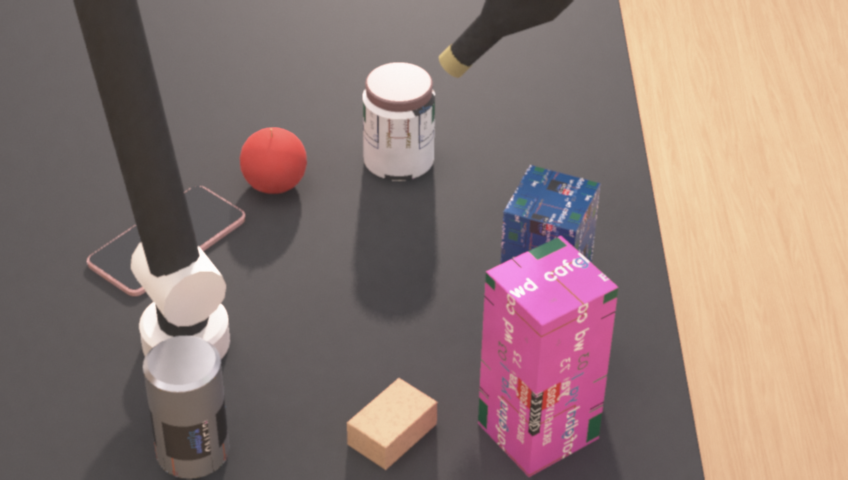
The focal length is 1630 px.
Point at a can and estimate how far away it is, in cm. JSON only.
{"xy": [187, 406], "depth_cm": 139.1}
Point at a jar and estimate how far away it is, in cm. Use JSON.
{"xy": [398, 121], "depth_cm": 170.5}
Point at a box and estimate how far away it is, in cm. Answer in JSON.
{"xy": [392, 423], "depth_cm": 146.9}
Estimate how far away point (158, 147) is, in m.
1.38
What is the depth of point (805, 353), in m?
2.75
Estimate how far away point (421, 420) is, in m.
1.48
